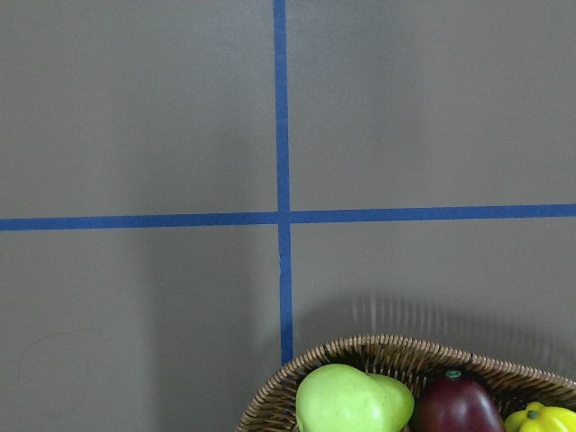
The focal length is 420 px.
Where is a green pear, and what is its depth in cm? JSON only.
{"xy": [340, 398], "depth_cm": 27.9}
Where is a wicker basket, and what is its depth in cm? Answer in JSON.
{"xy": [415, 362], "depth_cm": 31.5}
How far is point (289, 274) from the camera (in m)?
0.34
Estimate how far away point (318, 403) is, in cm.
28.4
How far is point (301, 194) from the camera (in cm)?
34.4
